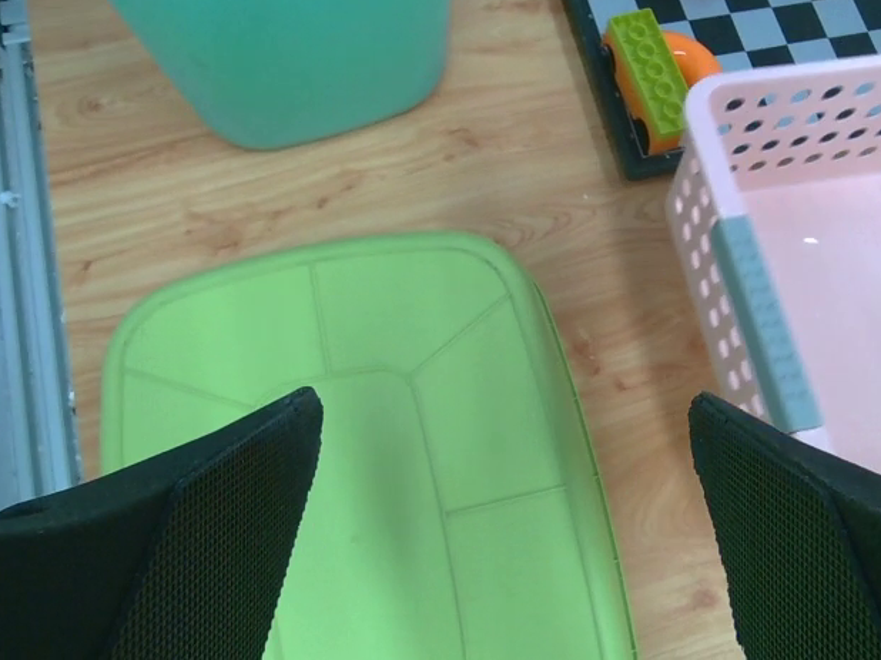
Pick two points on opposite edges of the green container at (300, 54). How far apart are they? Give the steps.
Actual size ≈ 17.4 cm
Opposite edges: (157, 62), (444, 62)
Apparent size = 444 - 157 = 287 px
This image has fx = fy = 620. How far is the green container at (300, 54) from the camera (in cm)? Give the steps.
Depth = focal length * actual size / apparent size = 620 * 17.4 / 287 = 37.6 cm
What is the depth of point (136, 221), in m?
0.416
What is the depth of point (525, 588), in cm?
30.0
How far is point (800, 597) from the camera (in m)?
0.093
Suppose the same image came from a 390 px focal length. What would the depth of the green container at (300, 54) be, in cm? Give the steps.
Depth = focal length * actual size / apparent size = 390 * 17.4 / 287 = 23.6 cm
